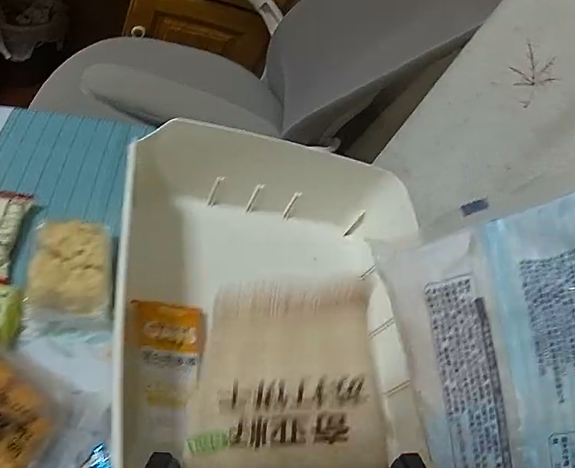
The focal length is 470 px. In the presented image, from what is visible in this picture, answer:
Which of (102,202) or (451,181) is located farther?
(451,181)

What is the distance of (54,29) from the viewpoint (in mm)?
1266

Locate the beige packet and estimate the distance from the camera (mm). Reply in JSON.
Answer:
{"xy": [289, 439], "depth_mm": 101}

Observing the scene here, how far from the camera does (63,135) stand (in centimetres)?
41.3

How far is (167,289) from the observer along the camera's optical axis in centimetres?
35.5

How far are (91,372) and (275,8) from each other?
0.85 m

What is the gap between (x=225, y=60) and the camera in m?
0.96

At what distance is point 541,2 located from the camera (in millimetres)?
354

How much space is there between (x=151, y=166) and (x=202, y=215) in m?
0.07

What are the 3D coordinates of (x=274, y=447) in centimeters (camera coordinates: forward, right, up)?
(10.1, -0.3, -4.9)

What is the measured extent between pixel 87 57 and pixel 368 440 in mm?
914

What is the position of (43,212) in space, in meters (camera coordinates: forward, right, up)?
(0.355, -0.201, 0.027)

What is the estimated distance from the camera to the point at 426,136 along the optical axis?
50.2cm

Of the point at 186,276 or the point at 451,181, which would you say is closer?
the point at 186,276

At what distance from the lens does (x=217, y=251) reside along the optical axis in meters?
0.40

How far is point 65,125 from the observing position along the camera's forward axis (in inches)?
16.58

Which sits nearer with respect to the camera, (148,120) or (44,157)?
(44,157)
